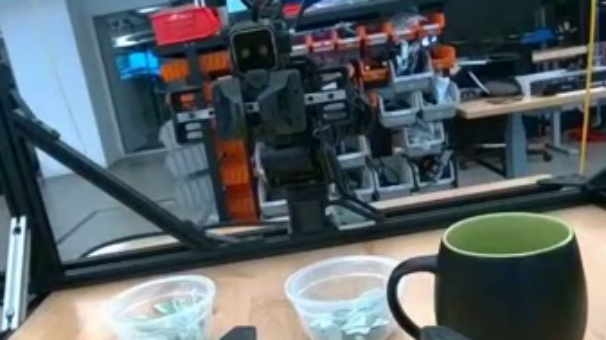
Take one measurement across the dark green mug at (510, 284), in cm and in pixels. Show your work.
Actual size ≈ 11.4 cm
Endpoints: (416, 257), (587, 307)
Apparent size = √((587 − 416)² + (307 − 257)²) = 178 px
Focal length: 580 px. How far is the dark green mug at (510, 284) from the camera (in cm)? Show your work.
Depth = focal length × actual size / apparent size = 580 × 11.4 / 178 = 37.1 cm
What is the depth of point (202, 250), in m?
0.764
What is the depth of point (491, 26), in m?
3.964
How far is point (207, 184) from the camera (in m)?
2.747
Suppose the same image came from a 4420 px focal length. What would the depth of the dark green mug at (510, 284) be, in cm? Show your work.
Depth = focal length × actual size / apparent size = 4420 × 11.4 / 178 = 283.1 cm
